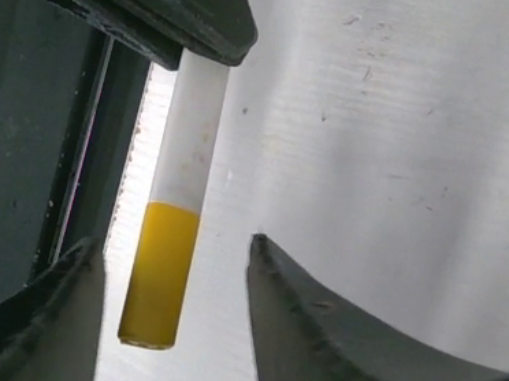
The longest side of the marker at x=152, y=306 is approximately 7.0 cm.
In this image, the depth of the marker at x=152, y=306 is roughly 12.4 cm.
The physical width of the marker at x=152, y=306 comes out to 1.2 cm.
